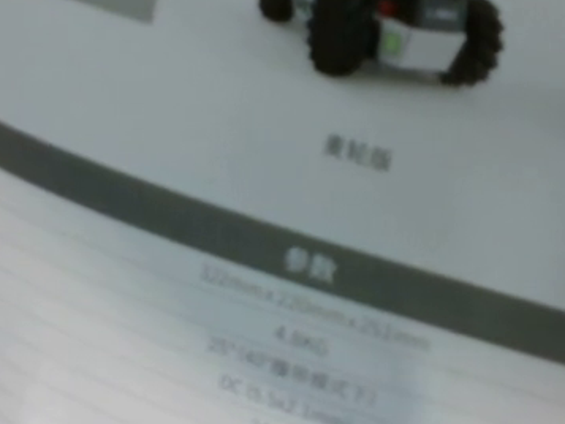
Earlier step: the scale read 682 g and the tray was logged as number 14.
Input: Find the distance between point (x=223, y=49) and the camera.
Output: 13.0 centimetres.
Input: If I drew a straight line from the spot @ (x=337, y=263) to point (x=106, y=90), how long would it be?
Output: 4.2 centimetres.
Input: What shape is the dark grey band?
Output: Long, slightly curved strip
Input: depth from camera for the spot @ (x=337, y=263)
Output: 12.9 centimetres.
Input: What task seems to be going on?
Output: The camera seems to be looking over a printed page about a wheeled robot, but no clear handling task is visible.
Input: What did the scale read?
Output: The scale read 682 g.
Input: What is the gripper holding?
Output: Nothing visible; no gripper in view
